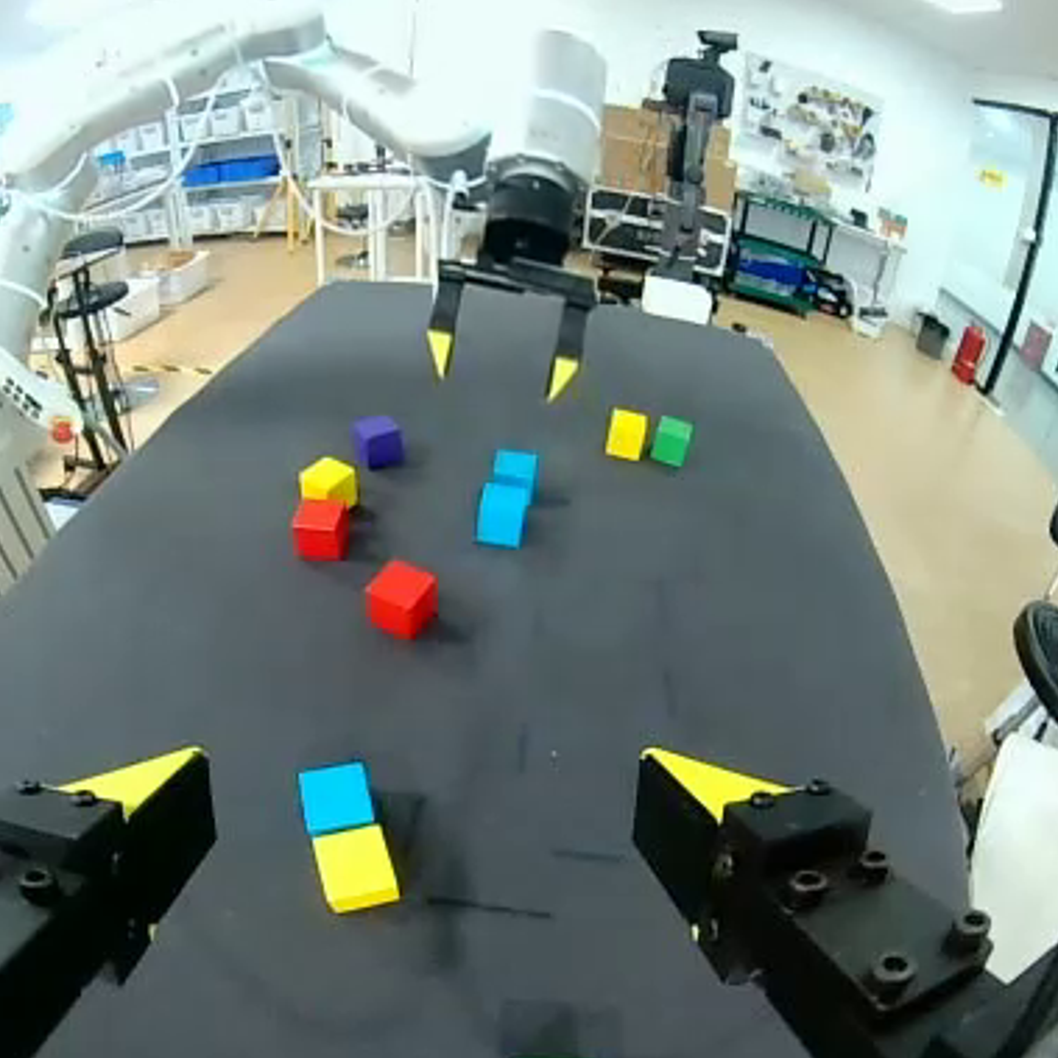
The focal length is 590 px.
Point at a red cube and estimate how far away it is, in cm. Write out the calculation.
Location: (406, 593)
Opposite edges: (386, 630), (417, 568)
Apparent size = √((417 − 386)² + (630 − 568)²) = 69 px
Real size ≈ 4.1 cm
Depth = focal length × real size / apparent size = 590 × 4.1 / 69 = 35.1 cm
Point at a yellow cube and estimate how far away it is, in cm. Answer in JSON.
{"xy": [355, 866], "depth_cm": 22.0}
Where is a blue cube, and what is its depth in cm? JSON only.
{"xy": [336, 794], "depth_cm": 24.4}
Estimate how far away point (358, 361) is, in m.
0.624
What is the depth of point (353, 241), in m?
3.638
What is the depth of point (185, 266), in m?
2.778
